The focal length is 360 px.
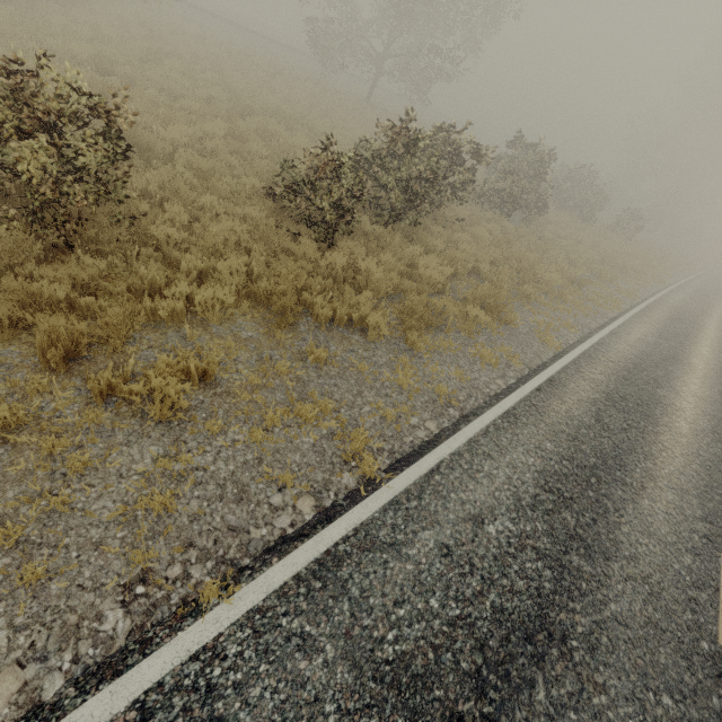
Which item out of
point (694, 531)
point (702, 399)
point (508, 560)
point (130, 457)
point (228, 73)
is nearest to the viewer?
point (130, 457)

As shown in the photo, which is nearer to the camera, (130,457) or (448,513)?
(130,457)

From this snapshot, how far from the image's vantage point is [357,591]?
3242 mm

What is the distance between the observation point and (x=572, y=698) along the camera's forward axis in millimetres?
3191

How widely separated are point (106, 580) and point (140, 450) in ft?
3.81

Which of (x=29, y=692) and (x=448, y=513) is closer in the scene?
(x=29, y=692)

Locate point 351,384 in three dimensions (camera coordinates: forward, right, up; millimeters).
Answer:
(5453, -145, -349)

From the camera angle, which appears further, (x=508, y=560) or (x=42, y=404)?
(x=508, y=560)

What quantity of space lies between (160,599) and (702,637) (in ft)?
19.0

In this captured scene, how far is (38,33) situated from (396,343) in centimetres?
1429

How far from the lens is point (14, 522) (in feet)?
9.38

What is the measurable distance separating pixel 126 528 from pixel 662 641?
221 inches

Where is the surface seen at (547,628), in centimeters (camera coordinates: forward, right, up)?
(358, 185, -266)

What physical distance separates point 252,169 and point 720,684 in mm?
12345

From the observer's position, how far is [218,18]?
105 feet

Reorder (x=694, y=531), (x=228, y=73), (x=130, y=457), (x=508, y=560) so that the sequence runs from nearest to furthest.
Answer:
(x=130, y=457), (x=508, y=560), (x=694, y=531), (x=228, y=73)

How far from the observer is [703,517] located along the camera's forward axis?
5852 mm

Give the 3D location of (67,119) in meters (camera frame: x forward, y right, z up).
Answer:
(5.05, -4.11, 3.39)

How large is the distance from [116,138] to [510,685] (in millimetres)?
8302

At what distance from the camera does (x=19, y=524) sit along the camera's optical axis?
2.87 meters

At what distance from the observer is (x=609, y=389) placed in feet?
26.7

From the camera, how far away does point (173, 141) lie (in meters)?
9.05
